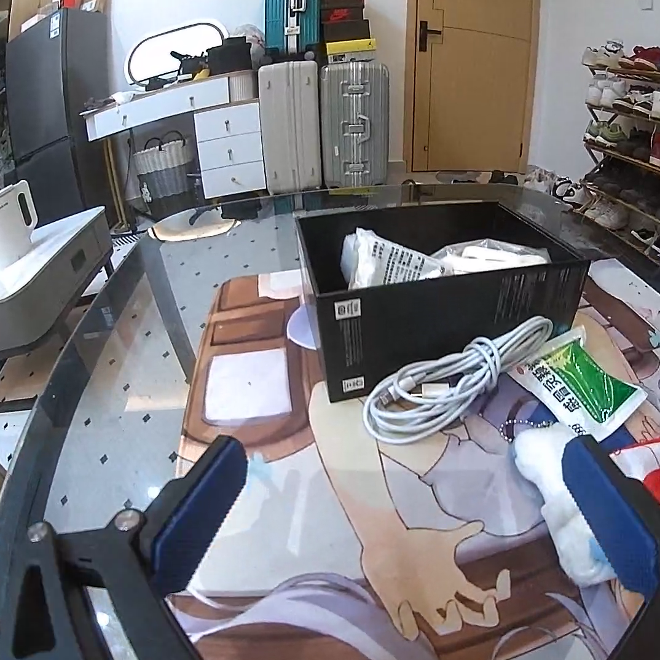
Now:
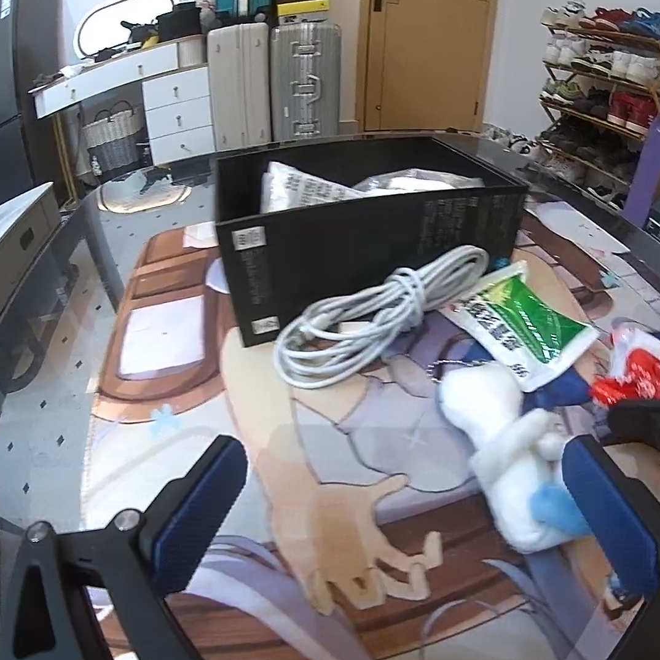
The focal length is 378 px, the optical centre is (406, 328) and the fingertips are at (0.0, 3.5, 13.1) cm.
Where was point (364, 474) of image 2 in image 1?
[446, 520]
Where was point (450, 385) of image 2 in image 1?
[523, 444]
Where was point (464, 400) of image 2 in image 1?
[535, 457]
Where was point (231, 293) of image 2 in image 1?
[324, 354]
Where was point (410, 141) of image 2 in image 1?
[479, 206]
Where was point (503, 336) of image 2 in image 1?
[564, 398]
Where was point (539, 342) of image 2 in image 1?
[595, 404]
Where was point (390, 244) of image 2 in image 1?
[469, 314]
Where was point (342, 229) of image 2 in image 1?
[429, 302]
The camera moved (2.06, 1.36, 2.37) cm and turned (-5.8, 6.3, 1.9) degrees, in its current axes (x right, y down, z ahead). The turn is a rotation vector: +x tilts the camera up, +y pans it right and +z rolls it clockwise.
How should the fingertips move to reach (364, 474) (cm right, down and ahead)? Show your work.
In image 1: (446, 520)
Lens distortion: too large to triangulate
Estimated depth ≈ 14.7 cm
Right of the camera ≈ -1.7 cm
Down from the camera ≈ 6.0 cm
From the fingertips = (right, down, depth) − fingertips = (-1.7, 6.0, 14.7) − (0.0, 3.5, 13.1) = (-1.7, 2.5, 1.6) cm
Is that point where the fingertips would close? no
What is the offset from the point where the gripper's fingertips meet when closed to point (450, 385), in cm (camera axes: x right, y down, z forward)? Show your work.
In image 1: (523, 444)
Lens distortion: too large to triangulate
Estimated depth ≈ 16.4 cm
Right of the camera = (x − centre x) × depth ÷ focal length = (450 − 406) × 16.4 ÷ 378 = 1.9 cm
Down from the camera = (y − centre y) × depth ÷ focal length = (385 − 328) × 16.4 ÷ 378 = 2.5 cm
From the fingertips = (right, down, depth) − fingertips = (1.9, 2.5, 16.4) − (0.0, 3.5, 13.1) = (1.9, -1.0, 3.3) cm
Is that point where the fingertips would close? no
